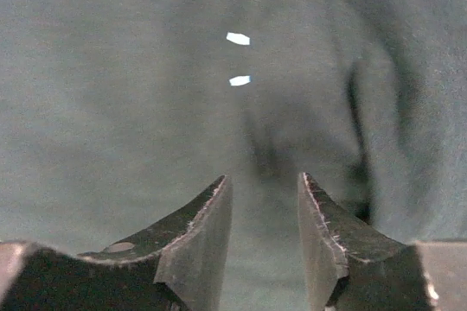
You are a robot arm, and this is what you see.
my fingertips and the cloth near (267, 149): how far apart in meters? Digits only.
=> 0.031
